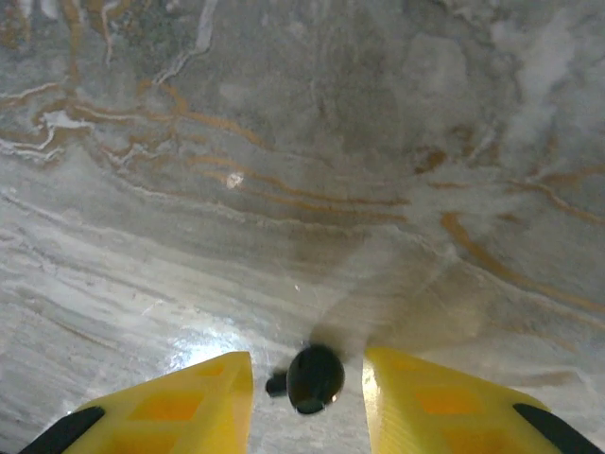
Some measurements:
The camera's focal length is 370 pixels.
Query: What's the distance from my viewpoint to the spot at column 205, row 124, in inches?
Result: 3 in
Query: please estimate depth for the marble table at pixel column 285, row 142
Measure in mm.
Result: 65 mm
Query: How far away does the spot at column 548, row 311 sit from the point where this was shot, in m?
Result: 0.07 m
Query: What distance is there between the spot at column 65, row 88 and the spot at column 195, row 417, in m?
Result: 0.07 m
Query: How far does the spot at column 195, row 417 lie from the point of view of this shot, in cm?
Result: 6 cm
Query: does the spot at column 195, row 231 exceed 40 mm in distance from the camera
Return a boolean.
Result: true
